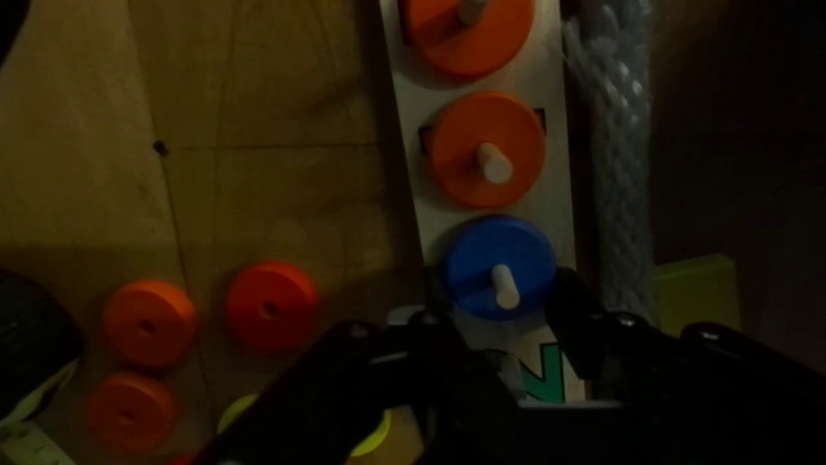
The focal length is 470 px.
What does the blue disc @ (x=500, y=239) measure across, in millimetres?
35
